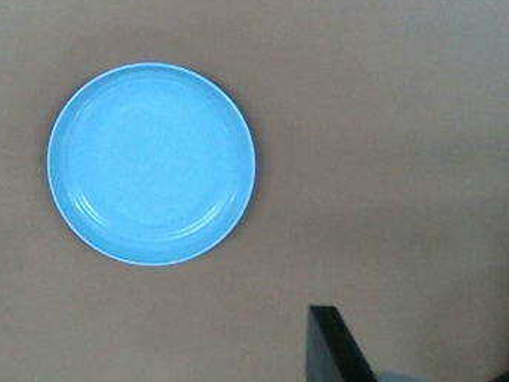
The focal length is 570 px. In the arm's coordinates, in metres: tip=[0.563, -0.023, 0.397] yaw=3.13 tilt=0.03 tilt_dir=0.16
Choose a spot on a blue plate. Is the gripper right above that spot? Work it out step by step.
Blue plate: pixel (151, 149)
Going straight down, the gripper lands at: (180, 123)
Error right in the image ≈ -0.029 m
Error up in the image ≈ -0.026 m
Image right, in the arm's axes = (cos(yaw), sin(yaw)) = (cos(3.13), sin(3.13)) = (-1.000, 0.012)
Image up, in the arm's axes = (-sin(yaw), cos(yaw)) = (-0.012, -1.000)
Move = error right · image right + error up · image up = -0.029 · (-1.000, 0.012) + (-0.026) · (-0.012, -1.000) = (0.029, 0.026) m
New position = tip + move = (0.563, -0.023) + (0.029, 0.026) = (0.592, 0.003) m
Length of the move = √(0.029² + 0.026²) = 0.039 m
Lined up (within 0.02 m)? 0.039 ≥ 0.02, so no
